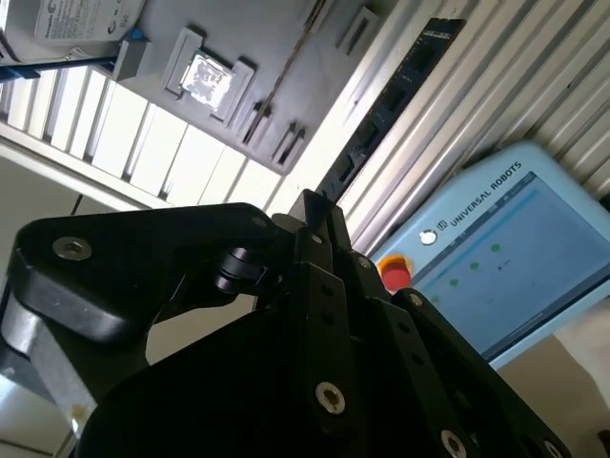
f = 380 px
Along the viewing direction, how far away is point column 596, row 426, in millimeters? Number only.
1840
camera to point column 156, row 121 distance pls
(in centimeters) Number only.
35.1
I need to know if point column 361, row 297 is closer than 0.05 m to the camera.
No.
